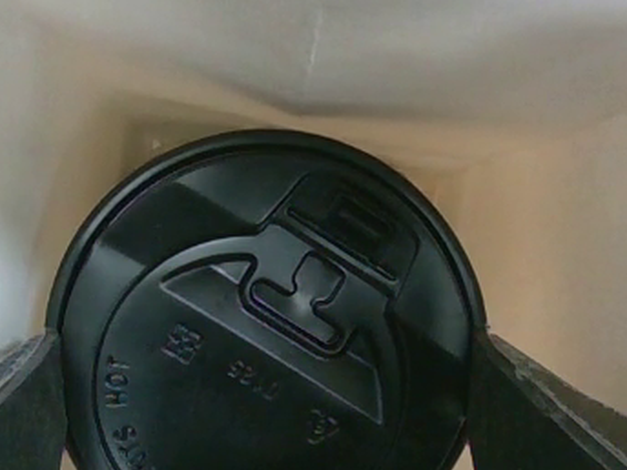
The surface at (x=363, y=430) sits 138 mm from the camera.
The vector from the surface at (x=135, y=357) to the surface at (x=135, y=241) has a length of 20 mm.
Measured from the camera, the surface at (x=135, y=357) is 134 mm away.
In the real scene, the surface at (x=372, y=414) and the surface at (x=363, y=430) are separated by 3 mm, point to point.
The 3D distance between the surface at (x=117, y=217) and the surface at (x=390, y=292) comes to 49 mm.
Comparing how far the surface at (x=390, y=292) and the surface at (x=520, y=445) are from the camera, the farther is the surface at (x=390, y=292).
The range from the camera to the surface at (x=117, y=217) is 135 mm.
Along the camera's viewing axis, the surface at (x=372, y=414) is 138 mm out.
